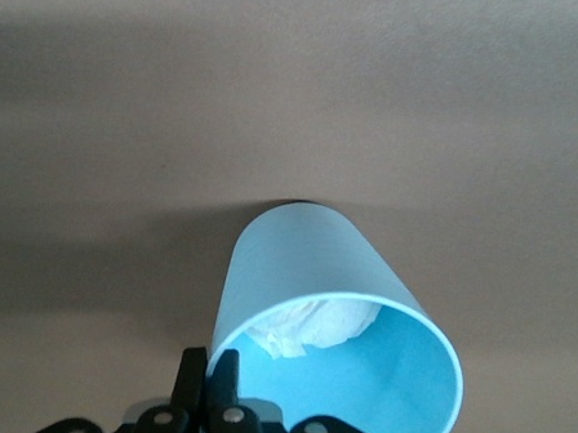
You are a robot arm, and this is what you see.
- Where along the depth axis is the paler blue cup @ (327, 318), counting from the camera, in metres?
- 0.20 m
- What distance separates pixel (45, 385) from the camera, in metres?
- 0.23 m
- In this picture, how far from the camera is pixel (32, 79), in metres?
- 0.18 m
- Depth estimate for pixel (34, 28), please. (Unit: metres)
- 0.17 m
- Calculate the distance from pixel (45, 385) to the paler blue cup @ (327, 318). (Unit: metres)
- 0.14 m
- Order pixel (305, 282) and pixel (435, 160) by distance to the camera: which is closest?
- pixel (305, 282)
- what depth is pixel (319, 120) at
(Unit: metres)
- 0.19 m
